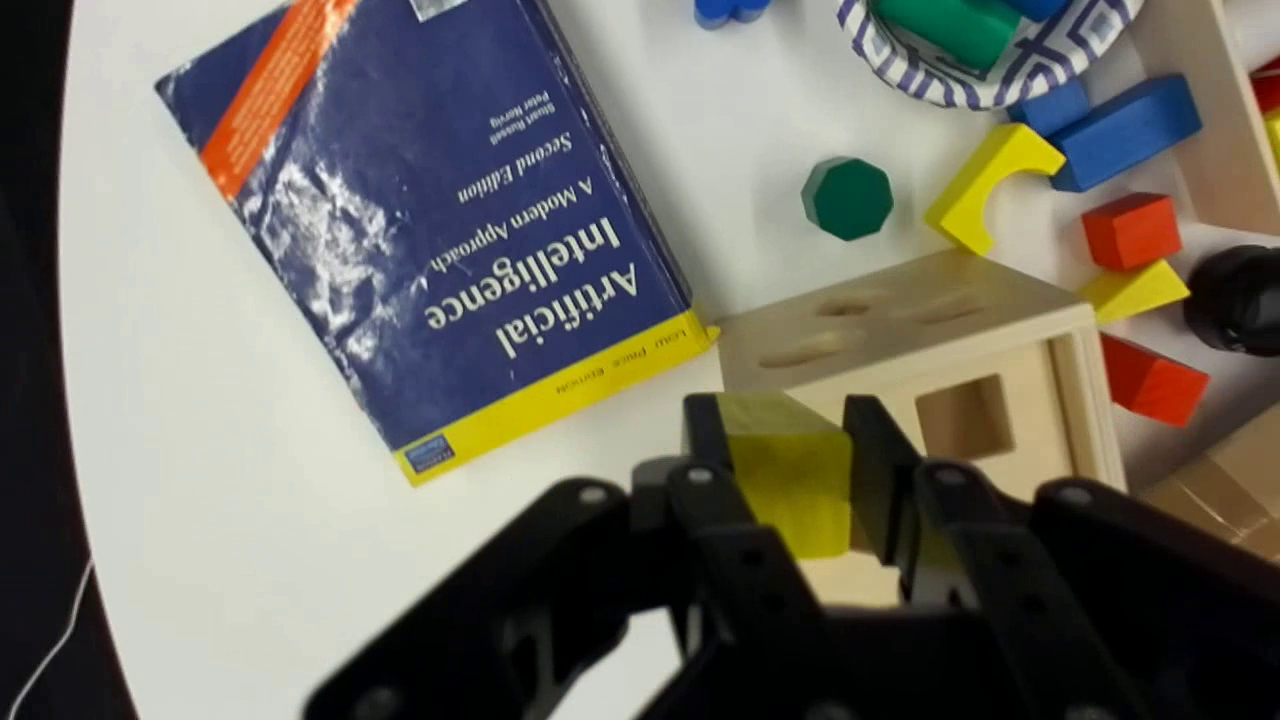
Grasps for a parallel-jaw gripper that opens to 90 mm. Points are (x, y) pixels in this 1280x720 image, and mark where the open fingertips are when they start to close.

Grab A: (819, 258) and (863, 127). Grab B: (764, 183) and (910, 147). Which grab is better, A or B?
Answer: B

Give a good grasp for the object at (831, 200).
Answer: [[774, 204], [908, 184]]

